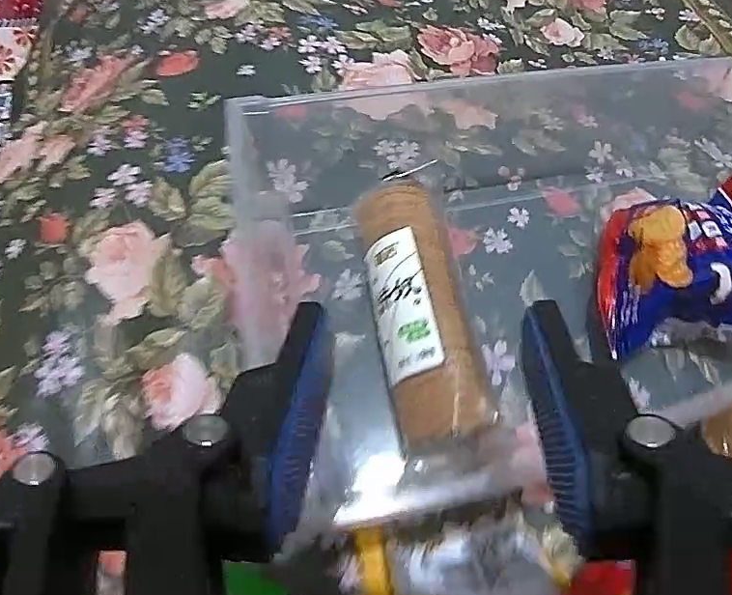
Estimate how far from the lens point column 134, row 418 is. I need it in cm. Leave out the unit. 23.7
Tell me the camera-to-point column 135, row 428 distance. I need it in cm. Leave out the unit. 23.6
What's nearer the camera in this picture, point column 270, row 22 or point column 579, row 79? point column 579, row 79
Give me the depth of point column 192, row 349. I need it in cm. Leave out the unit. 25.0
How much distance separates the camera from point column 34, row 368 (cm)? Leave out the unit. 23.9
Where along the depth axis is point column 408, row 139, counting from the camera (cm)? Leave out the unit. 25.2
